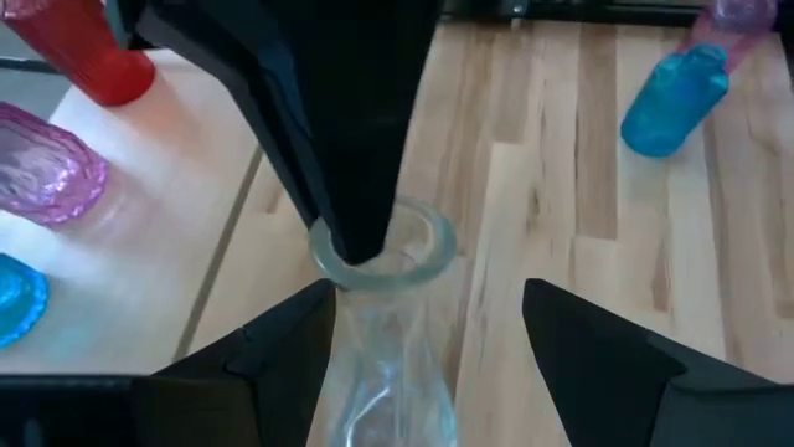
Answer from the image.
gripper tip distance to the ribbed red vase seen at (62,26) - 0.34 metres
